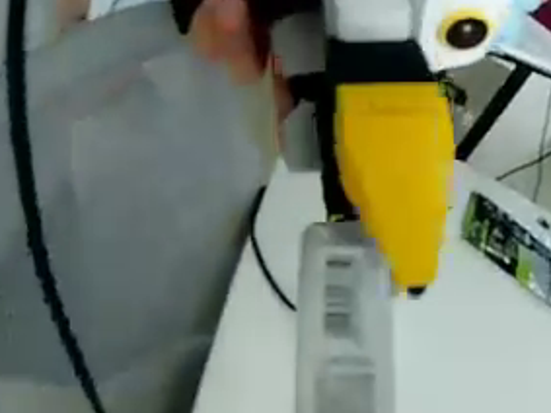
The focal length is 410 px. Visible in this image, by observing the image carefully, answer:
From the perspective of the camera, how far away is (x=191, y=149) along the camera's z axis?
26.6 centimetres

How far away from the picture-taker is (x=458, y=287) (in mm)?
336

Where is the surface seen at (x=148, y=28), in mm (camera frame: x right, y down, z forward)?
(-73, -102, 207)

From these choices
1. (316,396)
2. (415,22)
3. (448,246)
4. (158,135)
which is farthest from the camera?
(448,246)

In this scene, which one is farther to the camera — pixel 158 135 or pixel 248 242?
pixel 248 242

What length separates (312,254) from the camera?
0.12m

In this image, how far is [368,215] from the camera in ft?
0.29

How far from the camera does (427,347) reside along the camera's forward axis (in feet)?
0.92

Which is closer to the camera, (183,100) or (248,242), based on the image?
(183,100)

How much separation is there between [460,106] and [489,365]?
2086mm

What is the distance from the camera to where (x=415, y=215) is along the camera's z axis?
8.6 cm

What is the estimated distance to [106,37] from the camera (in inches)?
7.34

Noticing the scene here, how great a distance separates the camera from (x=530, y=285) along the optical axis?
37.1 cm

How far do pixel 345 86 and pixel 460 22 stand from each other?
103 millimetres

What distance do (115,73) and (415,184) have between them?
176 millimetres

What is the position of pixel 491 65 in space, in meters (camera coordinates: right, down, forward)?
(1.068, -0.789, 1.829)

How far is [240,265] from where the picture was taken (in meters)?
0.29

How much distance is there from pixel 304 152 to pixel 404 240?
0.09 meters

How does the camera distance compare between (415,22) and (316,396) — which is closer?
(316,396)

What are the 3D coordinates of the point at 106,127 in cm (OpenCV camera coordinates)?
(-9.1, -4.5, 20.4)

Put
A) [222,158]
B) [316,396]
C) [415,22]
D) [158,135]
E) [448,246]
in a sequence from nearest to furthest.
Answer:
[316,396] → [415,22] → [158,135] → [222,158] → [448,246]

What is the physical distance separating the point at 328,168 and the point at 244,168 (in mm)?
176

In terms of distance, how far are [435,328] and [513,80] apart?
604 millimetres
